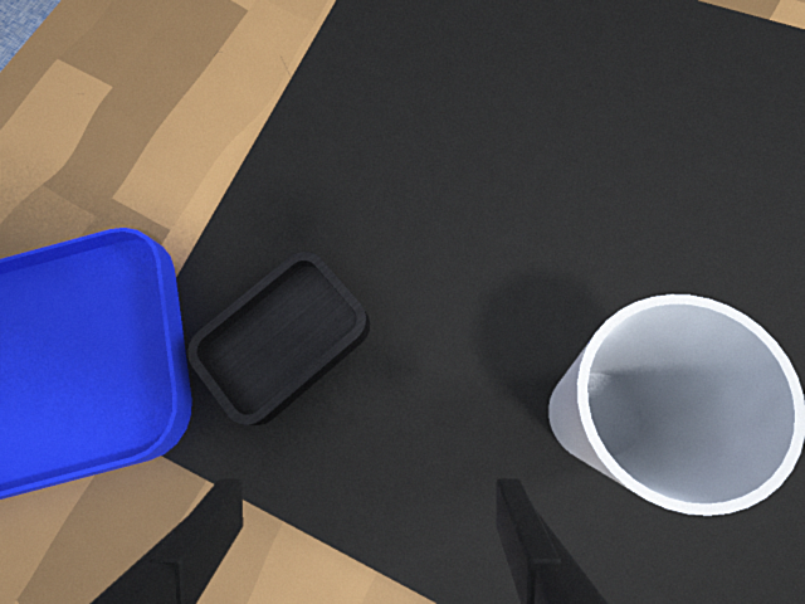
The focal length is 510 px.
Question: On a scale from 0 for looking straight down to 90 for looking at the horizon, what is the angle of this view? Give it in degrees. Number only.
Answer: 16

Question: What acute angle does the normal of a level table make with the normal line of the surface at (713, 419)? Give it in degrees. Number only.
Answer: 84

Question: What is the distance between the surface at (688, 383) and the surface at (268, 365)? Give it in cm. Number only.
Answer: 19.6

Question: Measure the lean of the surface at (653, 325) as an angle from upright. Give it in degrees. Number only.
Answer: 6

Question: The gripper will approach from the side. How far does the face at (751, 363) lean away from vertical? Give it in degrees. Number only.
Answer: 6

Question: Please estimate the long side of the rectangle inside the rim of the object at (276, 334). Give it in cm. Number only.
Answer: 7.6

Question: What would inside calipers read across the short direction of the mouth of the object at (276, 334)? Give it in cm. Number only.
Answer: 4.9

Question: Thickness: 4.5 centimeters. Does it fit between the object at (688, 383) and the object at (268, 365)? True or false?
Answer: true

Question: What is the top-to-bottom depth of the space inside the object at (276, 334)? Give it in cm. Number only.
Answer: 1.0

